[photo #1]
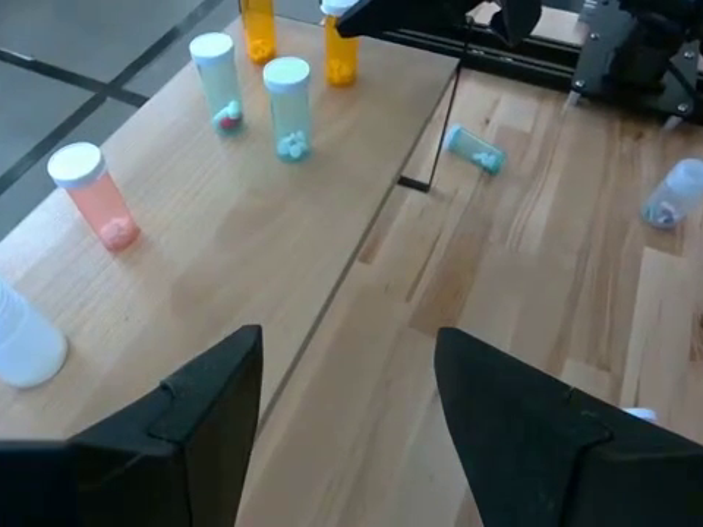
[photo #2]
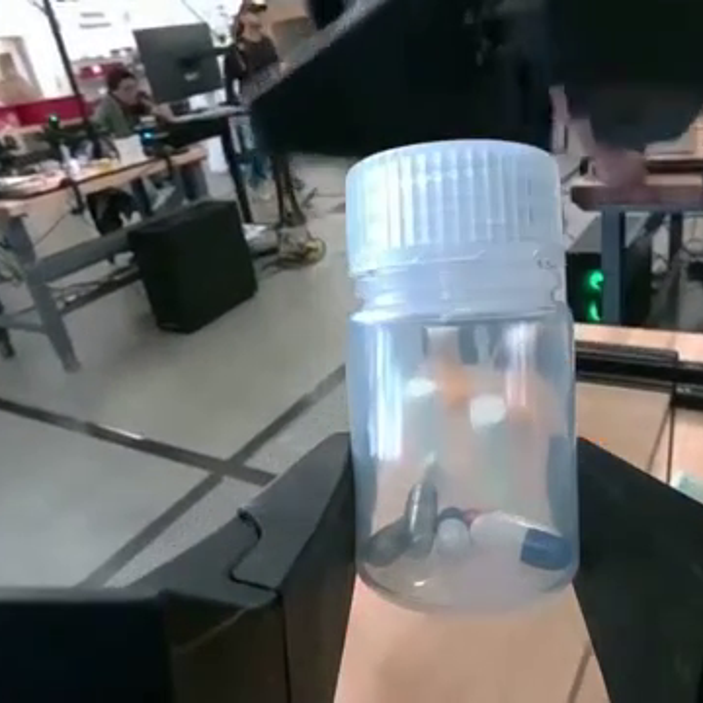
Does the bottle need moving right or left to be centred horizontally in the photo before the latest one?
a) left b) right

b

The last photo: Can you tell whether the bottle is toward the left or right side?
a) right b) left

a

